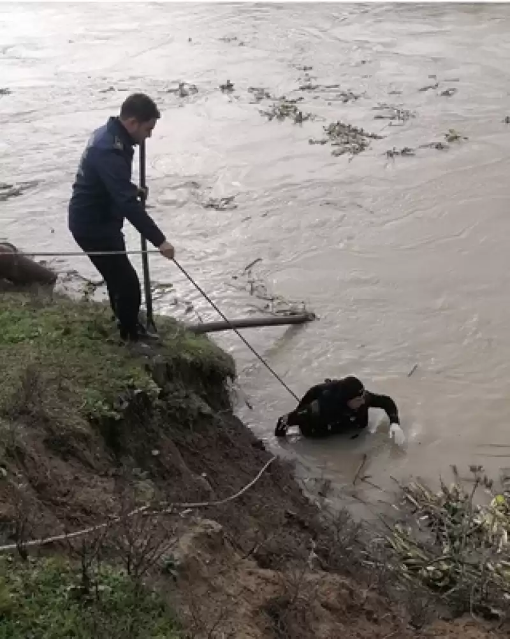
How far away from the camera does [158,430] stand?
17.9 ft

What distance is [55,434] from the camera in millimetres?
4637

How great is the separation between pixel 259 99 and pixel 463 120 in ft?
14.4

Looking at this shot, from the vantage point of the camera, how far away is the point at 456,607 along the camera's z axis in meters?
4.73

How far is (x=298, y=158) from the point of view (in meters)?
13.4

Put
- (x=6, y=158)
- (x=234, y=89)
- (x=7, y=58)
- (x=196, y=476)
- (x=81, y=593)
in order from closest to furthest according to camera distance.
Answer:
(x=81, y=593), (x=196, y=476), (x=6, y=158), (x=234, y=89), (x=7, y=58)

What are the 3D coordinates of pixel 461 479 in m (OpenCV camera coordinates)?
(1.81, 1.40, 6.62)

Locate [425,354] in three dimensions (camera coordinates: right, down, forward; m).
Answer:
(1.88, 0.39, 8.35)

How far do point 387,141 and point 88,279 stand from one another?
690 centimetres

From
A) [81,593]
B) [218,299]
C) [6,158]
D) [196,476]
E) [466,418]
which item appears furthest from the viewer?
[6,158]

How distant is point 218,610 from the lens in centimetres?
346

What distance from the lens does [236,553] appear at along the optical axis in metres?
4.11

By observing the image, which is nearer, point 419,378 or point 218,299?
point 419,378

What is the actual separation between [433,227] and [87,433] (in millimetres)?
7457

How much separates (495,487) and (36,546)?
14.2 ft

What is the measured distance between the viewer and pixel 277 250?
10594 mm

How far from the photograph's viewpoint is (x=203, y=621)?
3.33m

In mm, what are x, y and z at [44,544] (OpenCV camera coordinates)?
(-962, 1031, 3469)

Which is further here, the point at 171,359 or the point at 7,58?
the point at 7,58

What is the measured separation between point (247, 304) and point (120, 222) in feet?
11.7

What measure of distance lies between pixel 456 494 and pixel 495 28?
17735 millimetres

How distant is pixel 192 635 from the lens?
125 inches

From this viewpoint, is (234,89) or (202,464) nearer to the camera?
(202,464)
